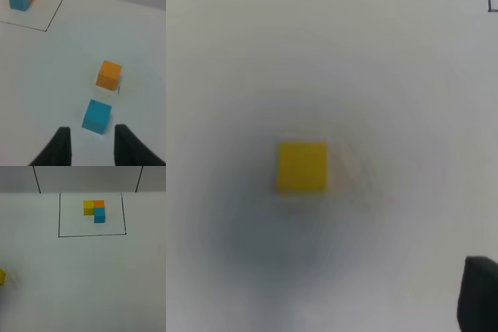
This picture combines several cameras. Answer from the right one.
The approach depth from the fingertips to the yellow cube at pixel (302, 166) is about 232 millimetres.
